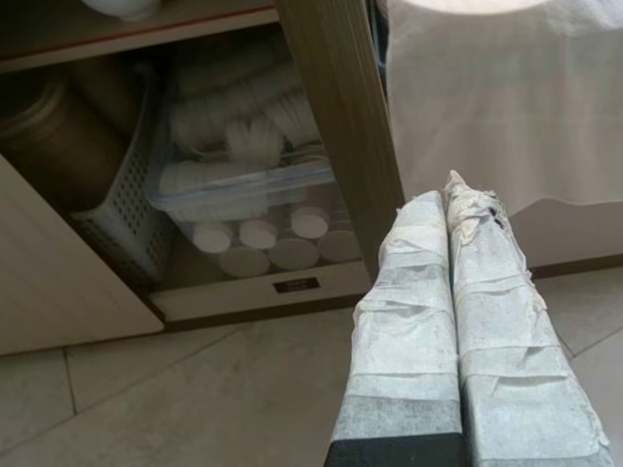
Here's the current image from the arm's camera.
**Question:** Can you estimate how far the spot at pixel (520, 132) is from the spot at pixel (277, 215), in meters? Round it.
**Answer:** Approx. 0.38 m.

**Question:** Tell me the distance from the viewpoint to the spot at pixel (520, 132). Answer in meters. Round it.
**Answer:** Approx. 0.66 m.

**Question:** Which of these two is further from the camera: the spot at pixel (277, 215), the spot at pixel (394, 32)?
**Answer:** The spot at pixel (277, 215).

